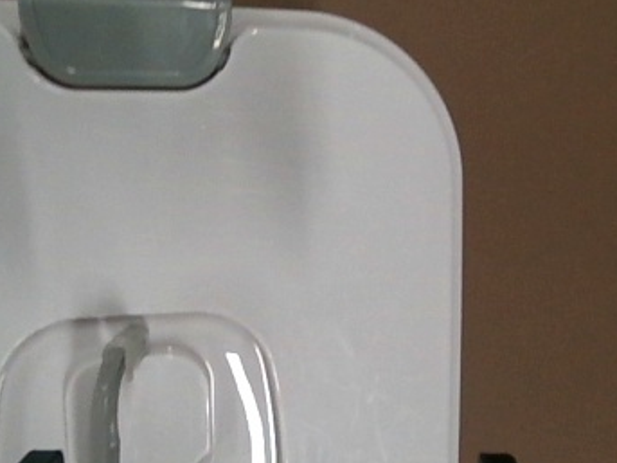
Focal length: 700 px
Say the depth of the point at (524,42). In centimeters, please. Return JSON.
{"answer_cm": 41.5}

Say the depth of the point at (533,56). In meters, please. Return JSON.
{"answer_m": 0.417}

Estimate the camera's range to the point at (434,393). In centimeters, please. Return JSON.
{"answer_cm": 26.1}

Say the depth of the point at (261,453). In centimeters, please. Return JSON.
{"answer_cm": 24.9}

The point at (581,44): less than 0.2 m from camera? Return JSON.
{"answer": false}

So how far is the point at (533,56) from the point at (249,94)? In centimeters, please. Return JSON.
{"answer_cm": 24.9}

